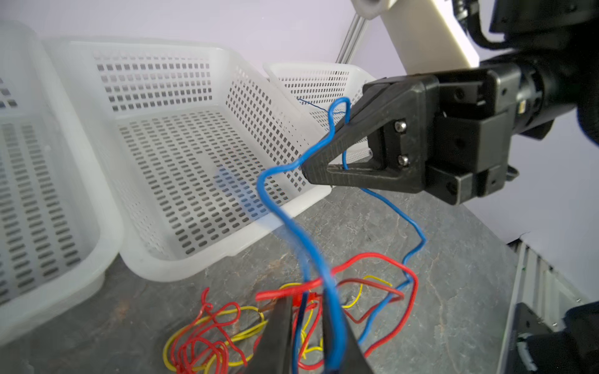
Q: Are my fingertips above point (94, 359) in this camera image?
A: yes
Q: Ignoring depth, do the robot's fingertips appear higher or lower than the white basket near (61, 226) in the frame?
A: lower
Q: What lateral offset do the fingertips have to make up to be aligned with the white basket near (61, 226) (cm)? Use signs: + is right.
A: -25.7
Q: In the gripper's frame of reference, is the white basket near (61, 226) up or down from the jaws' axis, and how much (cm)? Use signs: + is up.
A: -5.2
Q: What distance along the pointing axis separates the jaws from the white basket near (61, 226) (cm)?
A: 12.4
